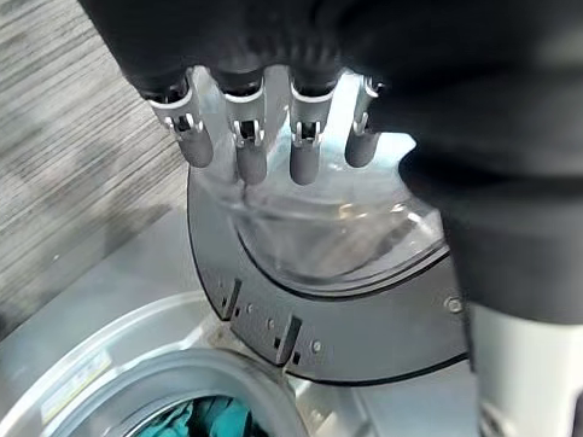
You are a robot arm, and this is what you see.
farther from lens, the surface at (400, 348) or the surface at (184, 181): the surface at (184, 181)
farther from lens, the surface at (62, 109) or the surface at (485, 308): the surface at (62, 109)
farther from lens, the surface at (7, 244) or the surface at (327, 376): the surface at (7, 244)
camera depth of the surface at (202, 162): 18.6cm
